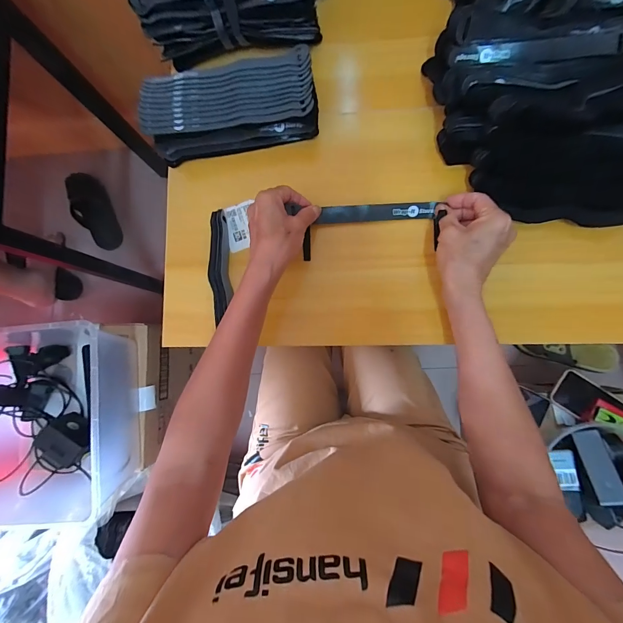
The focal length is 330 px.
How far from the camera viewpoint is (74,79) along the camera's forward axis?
2.047 feet

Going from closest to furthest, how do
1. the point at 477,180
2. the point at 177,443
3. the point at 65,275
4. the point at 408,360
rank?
the point at 177,443
the point at 477,180
the point at 408,360
the point at 65,275

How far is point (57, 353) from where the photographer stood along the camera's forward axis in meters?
0.659

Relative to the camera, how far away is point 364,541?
21.7 cm

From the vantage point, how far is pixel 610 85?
1.044 feet

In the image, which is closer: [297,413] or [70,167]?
[297,413]

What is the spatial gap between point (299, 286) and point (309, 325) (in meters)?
0.062

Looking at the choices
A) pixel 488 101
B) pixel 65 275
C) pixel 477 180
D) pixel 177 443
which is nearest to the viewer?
pixel 177 443

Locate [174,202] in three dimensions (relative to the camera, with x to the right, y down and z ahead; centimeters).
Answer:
(-18.2, -14.5, 43.3)

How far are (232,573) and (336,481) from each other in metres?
0.111

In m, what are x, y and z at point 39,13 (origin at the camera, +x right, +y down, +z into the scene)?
(-0.454, -0.498, 0.544)

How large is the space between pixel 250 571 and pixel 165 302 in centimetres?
31.3

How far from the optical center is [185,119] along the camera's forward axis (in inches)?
15.04

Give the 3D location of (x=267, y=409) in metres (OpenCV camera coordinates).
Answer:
(-0.066, 0.149, 0.493)

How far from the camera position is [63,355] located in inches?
26.24

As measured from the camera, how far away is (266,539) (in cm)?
22.9

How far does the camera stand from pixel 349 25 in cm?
43.0

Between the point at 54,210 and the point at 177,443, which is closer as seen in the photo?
the point at 177,443

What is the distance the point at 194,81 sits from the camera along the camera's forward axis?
392 millimetres

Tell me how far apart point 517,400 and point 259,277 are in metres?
0.275

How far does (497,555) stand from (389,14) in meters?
0.589

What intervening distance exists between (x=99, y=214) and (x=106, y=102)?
399mm

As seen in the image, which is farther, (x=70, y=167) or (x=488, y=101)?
(x=70, y=167)
